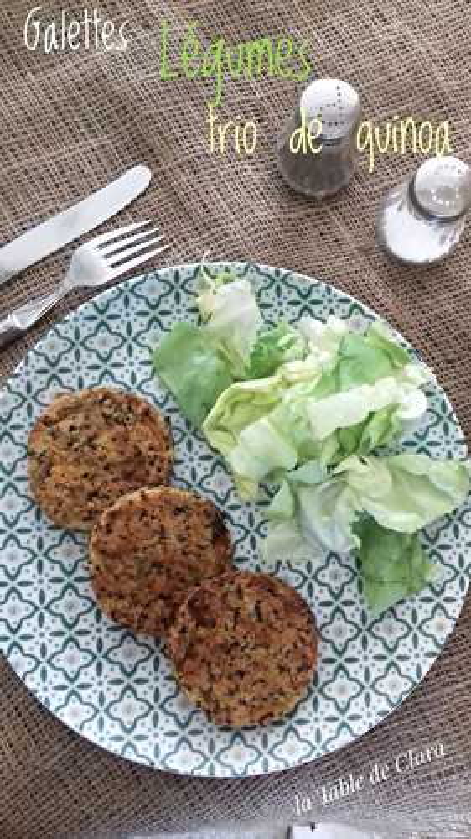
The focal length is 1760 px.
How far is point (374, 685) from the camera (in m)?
0.965
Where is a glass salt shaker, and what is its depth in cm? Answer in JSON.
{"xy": [320, 140], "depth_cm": 101.1}
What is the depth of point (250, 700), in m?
0.943
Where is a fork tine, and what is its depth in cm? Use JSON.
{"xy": [134, 262], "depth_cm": 101.8}
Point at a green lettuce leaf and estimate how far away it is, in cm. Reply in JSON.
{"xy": [366, 495], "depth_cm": 96.5}
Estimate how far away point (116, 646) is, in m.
0.958
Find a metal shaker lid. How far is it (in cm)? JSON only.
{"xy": [332, 106], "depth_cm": 100.3}
